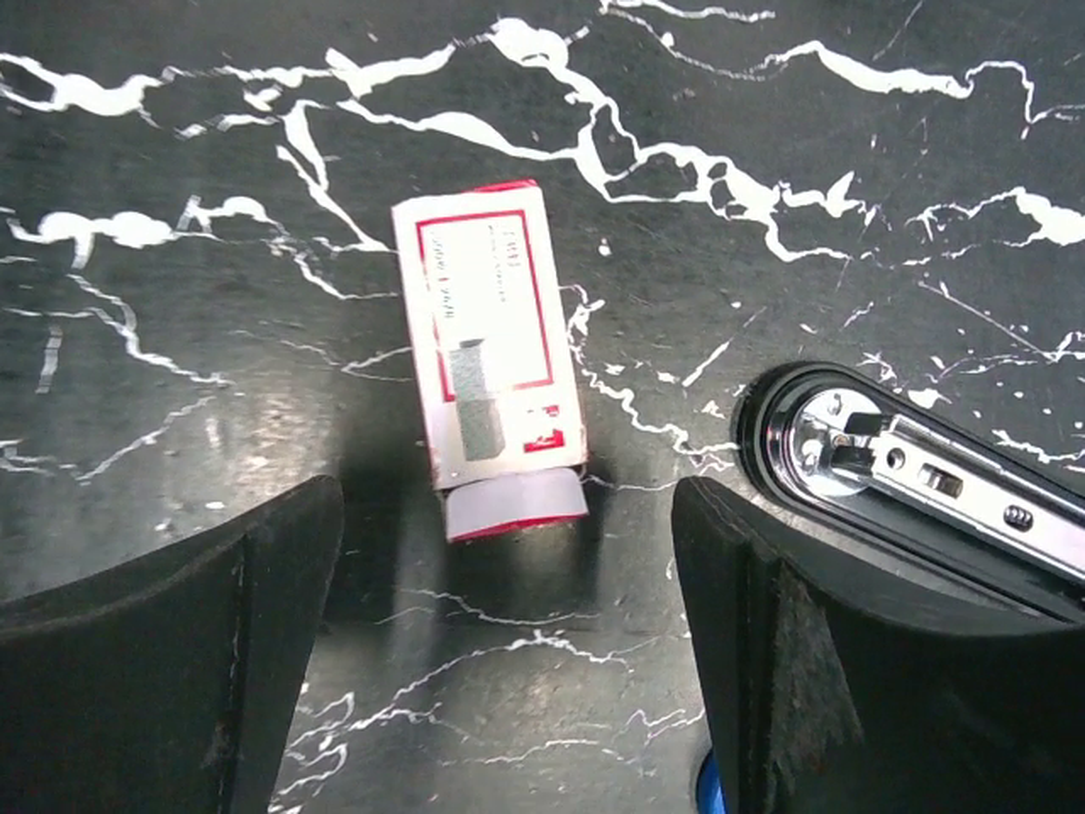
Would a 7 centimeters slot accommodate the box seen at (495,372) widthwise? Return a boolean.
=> true
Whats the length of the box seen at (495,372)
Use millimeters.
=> roughly 80 millimeters
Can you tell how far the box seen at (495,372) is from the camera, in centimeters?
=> roughly 15.8 centimeters
